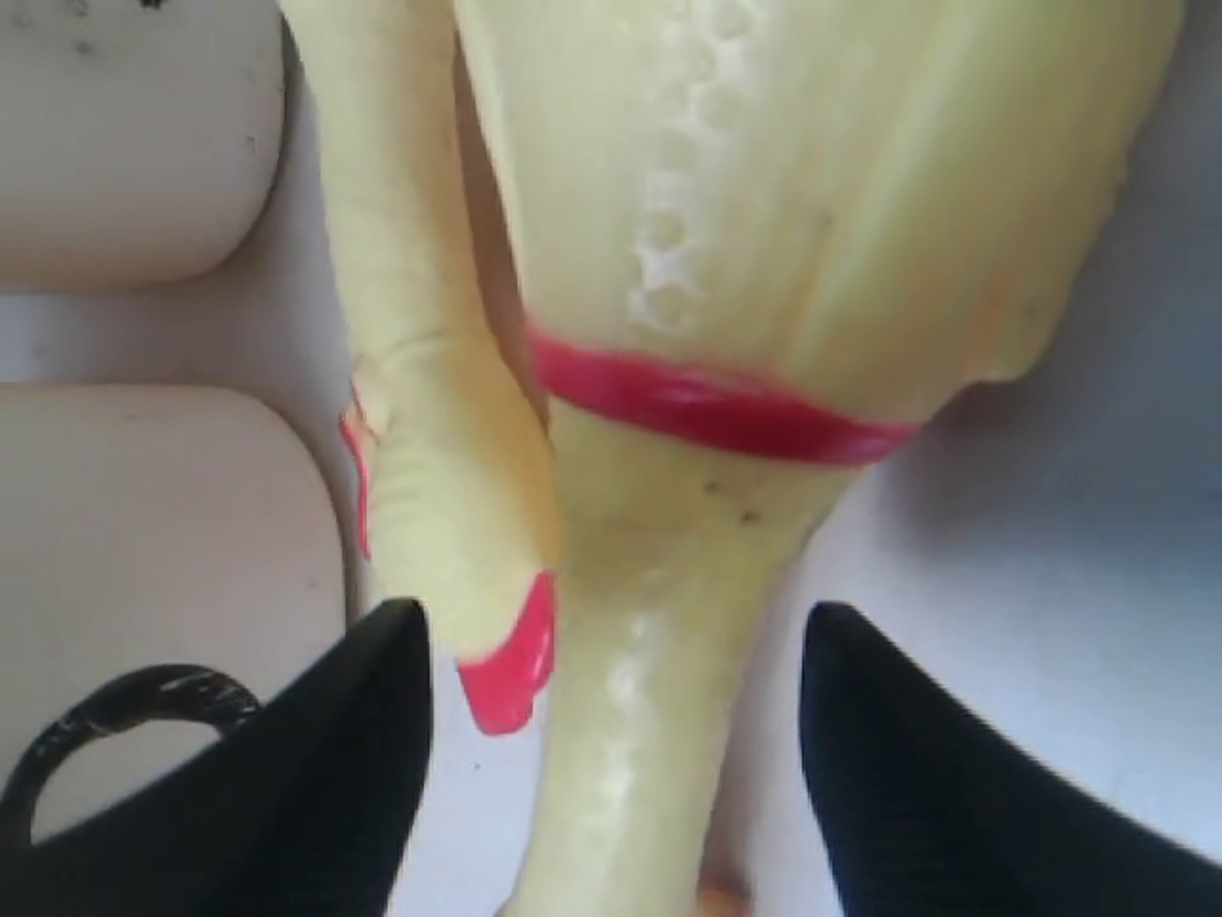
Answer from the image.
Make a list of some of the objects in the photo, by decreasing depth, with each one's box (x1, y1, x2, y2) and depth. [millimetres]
1. white plastic container: [0, 0, 284, 290]; 205 mm
2. white plastic container: [0, 386, 346, 839]; 188 mm
3. yellow rubber chicken: [283, 0, 1182, 917]; 98 mm

